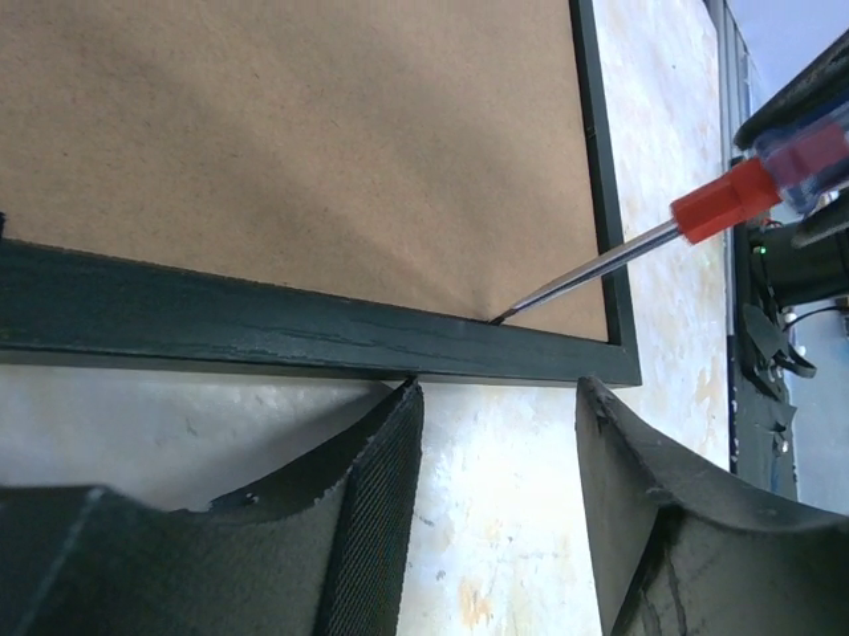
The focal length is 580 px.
| gripper lateral delta to the black frame bar at (29, 304) | 6.9 cm left |
